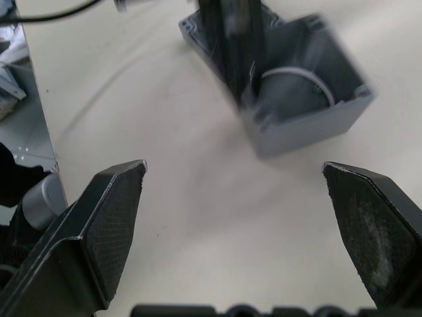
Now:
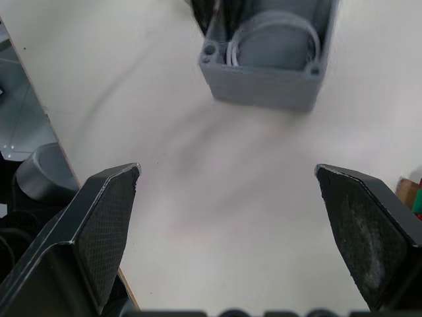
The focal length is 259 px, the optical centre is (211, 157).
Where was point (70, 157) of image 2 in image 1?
hidden
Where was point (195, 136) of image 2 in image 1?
[200, 214]
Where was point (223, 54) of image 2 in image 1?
moved
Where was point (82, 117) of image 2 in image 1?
[91, 172]
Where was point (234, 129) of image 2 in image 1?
[241, 214]
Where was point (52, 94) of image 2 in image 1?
[66, 142]
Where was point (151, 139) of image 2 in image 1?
[156, 208]
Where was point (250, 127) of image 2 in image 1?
[257, 214]
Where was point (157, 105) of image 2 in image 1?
[166, 173]
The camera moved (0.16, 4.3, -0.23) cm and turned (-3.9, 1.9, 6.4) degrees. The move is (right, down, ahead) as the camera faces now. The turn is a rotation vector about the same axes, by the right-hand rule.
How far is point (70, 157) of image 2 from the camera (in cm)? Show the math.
Same point in image 1: hidden, so can't triangulate
Estimated depth ≈ 20.5 cm
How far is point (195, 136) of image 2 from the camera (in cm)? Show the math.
Same point in image 1: (200, 214)
Lens distortion: small
Corrected for the turn = (200, 214) rotated by (3.9, -1.9, -6.4) degrees = (197, 197)
Disparity in y = 197 − 136 = 61 px
Pixels from centre = 197 − 157 = 40 px
Depth = (focal length × move down − pixels from centre × move ahead) / disparity = (259 × 4.3 − 40 × (-0.23)) / 61 = (1113.7 − (-9.2)) / 61 = 1122.9 / 61 = 18.4 cm
